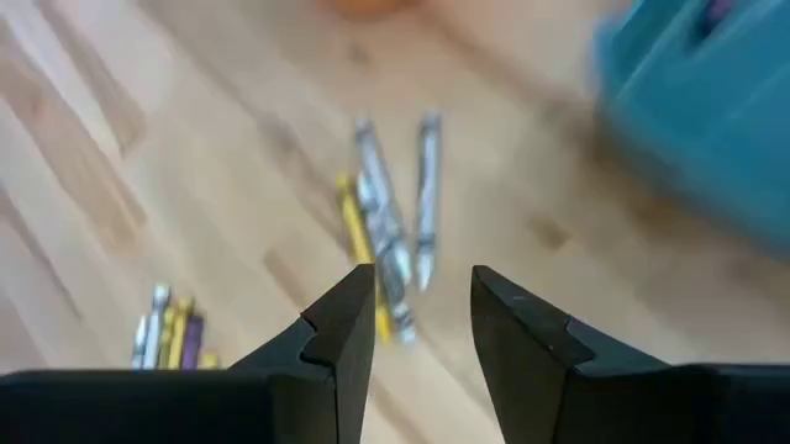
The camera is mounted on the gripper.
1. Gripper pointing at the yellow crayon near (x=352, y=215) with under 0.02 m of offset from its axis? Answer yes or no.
No.
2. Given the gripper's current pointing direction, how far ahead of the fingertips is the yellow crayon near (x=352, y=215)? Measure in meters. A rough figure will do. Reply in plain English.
The yellow crayon near (x=352, y=215): 0.11 m.
